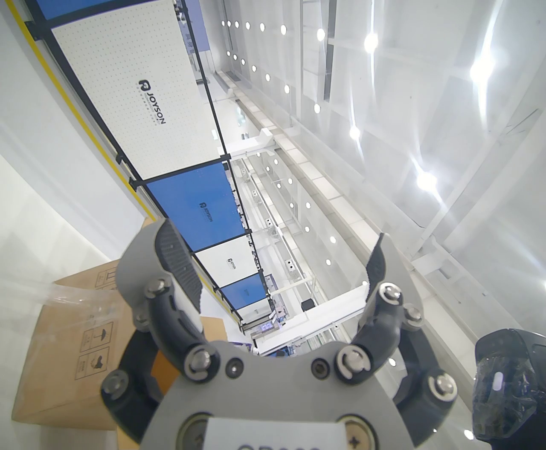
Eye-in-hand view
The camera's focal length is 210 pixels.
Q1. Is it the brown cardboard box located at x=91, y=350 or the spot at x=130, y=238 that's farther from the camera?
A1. spot at x=130, y=238

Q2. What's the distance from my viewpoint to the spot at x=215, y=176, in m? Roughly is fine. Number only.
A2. 2.6

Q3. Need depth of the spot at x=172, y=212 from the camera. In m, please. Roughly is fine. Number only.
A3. 2.8

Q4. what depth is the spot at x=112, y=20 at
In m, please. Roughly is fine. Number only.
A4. 1.4

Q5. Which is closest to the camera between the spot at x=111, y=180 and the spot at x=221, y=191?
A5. spot at x=111, y=180

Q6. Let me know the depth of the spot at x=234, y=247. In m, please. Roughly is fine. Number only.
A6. 3.7

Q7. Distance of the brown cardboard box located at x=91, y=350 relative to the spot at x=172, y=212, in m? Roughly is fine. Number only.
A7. 2.8

